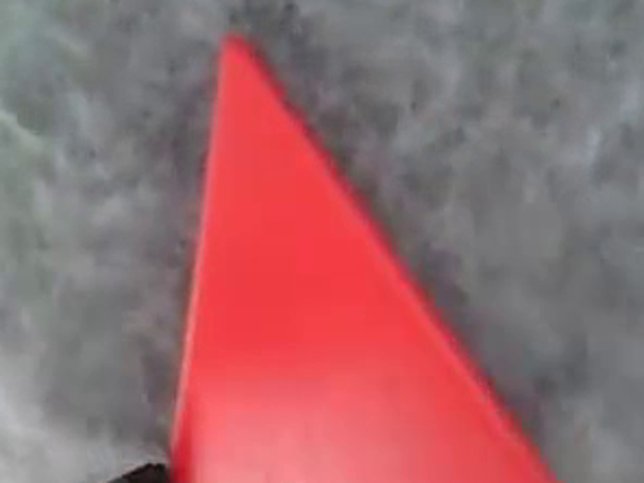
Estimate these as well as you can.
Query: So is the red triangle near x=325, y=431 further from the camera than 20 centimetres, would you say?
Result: no
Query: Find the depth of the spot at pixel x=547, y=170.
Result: About 11.4 centimetres.
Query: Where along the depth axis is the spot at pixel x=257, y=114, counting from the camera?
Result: 10.6 centimetres.
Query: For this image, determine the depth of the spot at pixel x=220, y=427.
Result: 11.3 centimetres or so.
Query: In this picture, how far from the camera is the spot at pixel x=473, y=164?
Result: It's 11.3 centimetres away.
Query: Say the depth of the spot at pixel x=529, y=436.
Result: I'd say 12.3 centimetres.
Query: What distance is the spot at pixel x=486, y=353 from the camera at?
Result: 12.0 centimetres.
